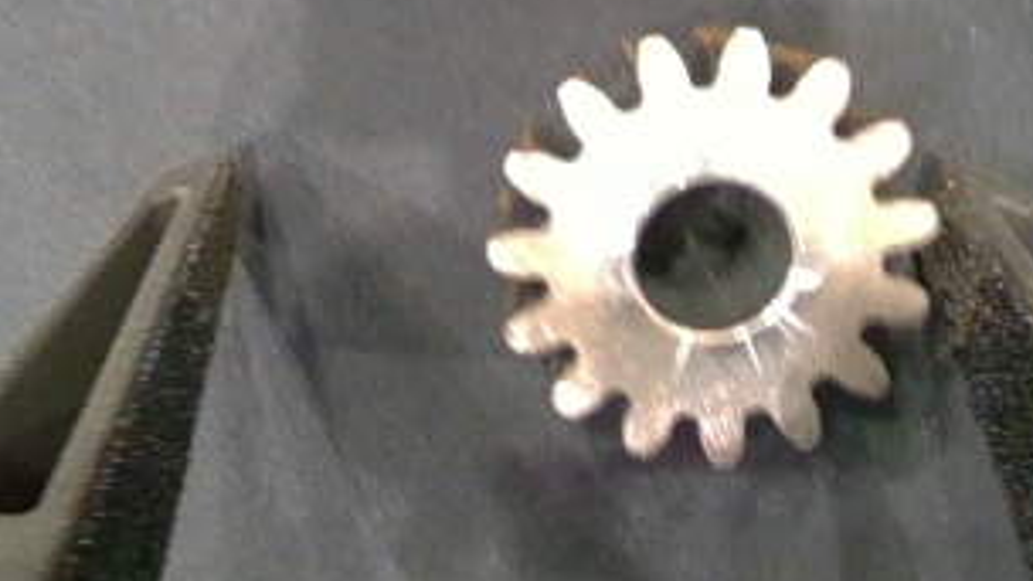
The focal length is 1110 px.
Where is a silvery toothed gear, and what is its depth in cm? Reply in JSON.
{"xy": [701, 263], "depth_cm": 12.2}
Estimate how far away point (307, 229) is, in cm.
13.2
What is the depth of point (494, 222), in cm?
13.0
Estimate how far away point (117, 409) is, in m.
0.084
